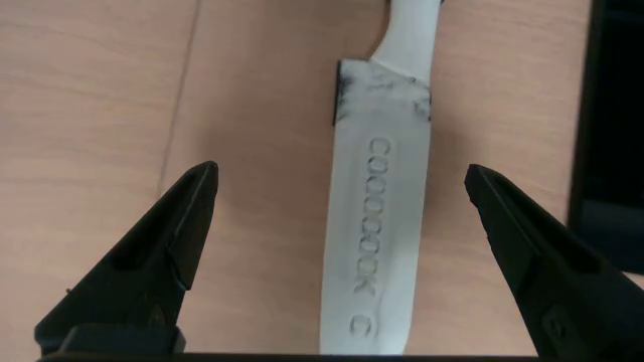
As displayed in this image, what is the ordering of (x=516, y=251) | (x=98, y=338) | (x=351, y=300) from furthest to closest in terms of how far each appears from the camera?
(x=351, y=300)
(x=516, y=251)
(x=98, y=338)

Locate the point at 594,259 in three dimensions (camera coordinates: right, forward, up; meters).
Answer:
(0.066, 0.077, -0.019)

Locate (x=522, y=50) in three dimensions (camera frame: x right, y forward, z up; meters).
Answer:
(0.105, 0.167, 0.067)

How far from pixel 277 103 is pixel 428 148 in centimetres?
7.6

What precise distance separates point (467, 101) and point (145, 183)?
0.538 feet

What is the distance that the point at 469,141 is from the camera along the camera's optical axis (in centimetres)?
16.1

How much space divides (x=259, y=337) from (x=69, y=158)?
12.6cm

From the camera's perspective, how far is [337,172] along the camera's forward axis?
15.2cm

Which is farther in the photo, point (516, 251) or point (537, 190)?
point (537, 190)

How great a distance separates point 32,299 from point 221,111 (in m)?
0.124

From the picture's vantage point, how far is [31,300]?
151 millimetres

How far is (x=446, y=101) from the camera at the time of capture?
16.4 centimetres

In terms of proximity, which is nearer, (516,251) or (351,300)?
(516,251)

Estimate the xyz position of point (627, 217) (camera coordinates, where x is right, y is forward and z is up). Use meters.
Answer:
(0.149, 0.157, -0.018)

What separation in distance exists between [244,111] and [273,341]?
11.1cm

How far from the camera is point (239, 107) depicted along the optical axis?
16.3 cm

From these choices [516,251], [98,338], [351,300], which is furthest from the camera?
[351,300]

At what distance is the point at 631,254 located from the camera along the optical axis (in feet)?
0.508

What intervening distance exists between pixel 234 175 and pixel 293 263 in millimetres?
51

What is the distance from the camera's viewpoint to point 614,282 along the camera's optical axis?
0.233 feet

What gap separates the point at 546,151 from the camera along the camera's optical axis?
0.530ft

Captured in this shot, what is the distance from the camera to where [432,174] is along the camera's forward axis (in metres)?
0.160

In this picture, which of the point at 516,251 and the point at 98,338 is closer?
the point at 98,338
